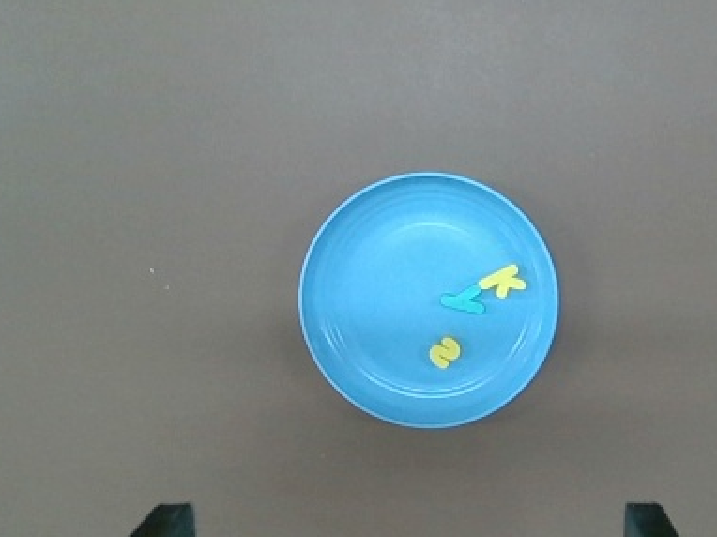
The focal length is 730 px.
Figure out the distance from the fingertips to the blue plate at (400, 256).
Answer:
Approximately 16.1 inches.
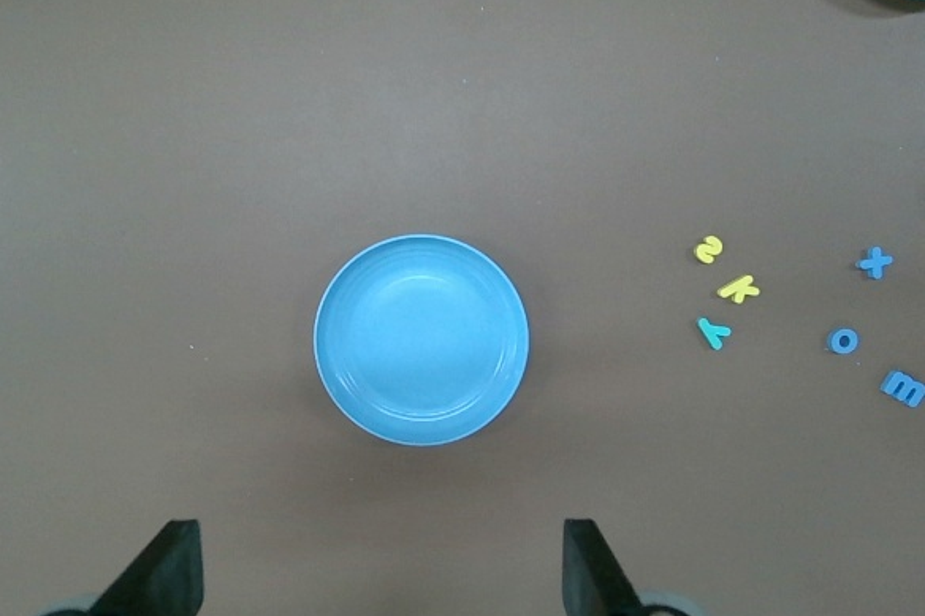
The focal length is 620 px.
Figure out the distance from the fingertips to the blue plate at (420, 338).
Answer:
Approximately 16.5 inches.
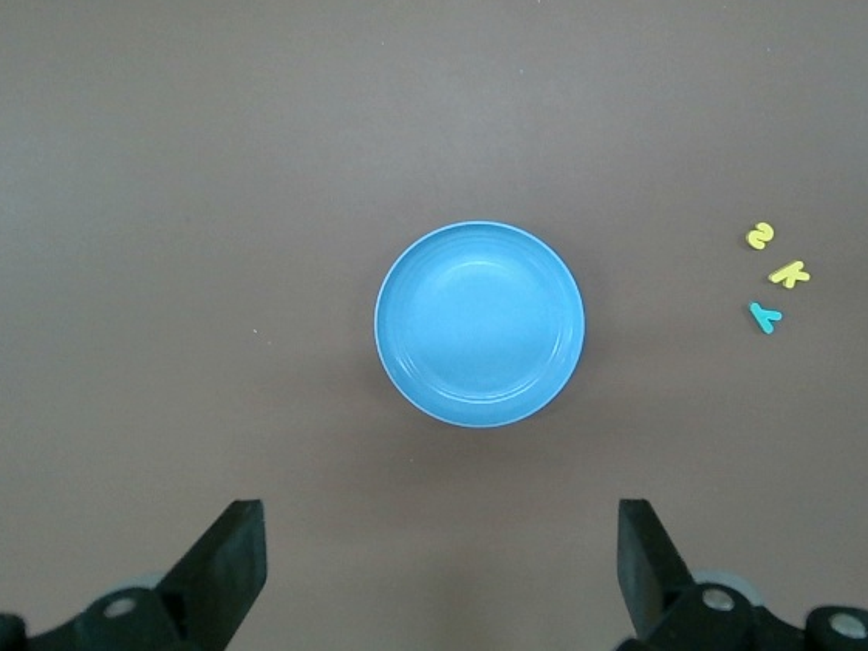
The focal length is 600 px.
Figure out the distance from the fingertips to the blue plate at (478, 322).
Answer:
Approximately 16.5 inches.
